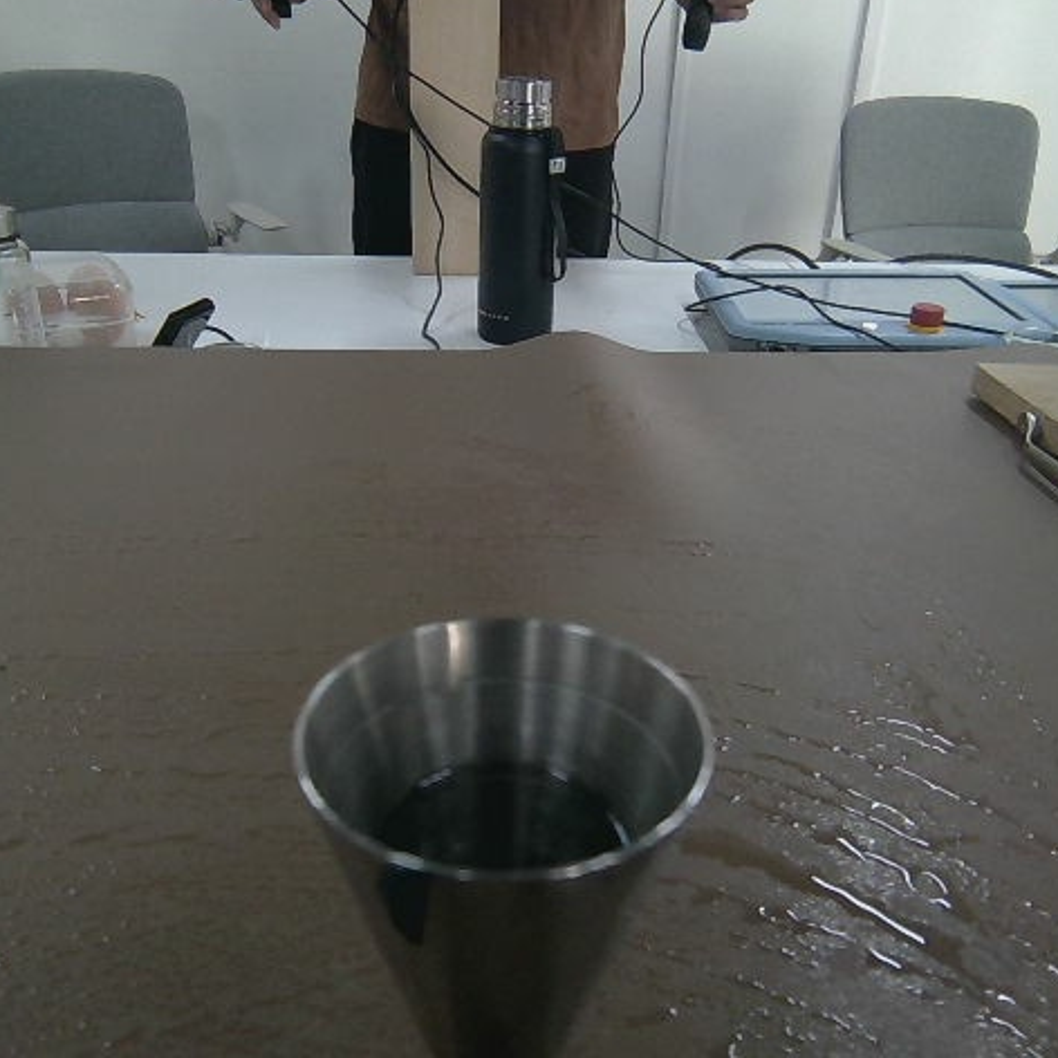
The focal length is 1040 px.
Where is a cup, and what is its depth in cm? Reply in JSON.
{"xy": [500, 772], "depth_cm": 14.2}
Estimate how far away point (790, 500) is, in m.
0.44
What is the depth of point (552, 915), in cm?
10.7
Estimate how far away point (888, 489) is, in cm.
45.9
